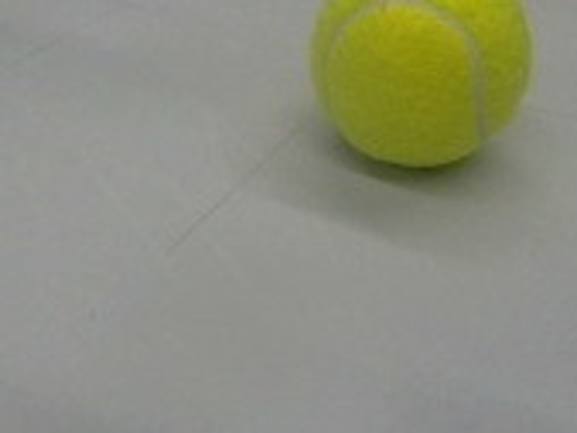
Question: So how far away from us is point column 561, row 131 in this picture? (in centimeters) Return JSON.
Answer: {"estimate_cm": 26.5}

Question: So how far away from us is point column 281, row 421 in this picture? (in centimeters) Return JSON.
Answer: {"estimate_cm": 16.4}

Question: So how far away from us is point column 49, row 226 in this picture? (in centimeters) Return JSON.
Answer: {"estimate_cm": 21.3}

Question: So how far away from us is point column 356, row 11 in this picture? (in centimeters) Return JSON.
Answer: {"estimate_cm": 20.7}

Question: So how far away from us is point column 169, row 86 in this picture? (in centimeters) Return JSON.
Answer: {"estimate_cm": 28.1}

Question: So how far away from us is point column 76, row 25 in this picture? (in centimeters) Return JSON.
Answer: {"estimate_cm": 32.1}

